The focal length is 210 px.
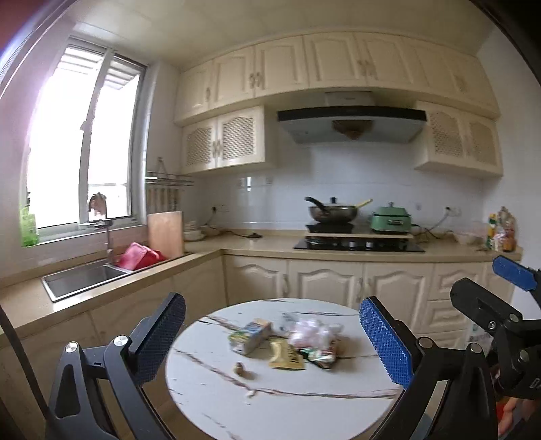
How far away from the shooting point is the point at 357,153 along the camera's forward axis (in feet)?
5.254

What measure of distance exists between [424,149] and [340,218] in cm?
82.0

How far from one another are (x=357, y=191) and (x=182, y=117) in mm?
1700

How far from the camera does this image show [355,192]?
1.648 meters

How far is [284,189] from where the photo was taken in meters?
1.866

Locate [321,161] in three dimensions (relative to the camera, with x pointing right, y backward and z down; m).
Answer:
(0.451, -1.723, -0.571)

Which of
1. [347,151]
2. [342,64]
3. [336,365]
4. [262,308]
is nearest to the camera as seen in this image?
[336,365]

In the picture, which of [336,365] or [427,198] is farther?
[427,198]

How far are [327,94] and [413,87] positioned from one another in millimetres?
653

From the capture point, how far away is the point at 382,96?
1189 mm

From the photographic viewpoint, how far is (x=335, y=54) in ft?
3.803

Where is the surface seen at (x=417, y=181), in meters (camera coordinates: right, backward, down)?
(1.230, -1.436, -0.392)

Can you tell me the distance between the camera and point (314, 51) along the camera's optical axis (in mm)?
1212

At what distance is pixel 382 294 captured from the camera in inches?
44.08

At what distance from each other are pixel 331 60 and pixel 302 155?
34.29 inches

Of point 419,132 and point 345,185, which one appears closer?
point 419,132

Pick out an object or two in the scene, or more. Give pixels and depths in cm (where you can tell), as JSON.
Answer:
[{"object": "round white marble table", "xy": [271, 413]}, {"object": "brown nut", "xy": [241, 368]}, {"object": "steel sink", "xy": [85, 278]}, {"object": "wok", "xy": [333, 212], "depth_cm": 134.1}, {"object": "yellow sachet", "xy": [286, 355]}, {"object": "green pot", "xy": [391, 218], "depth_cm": 115.7}]

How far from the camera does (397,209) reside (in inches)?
44.76
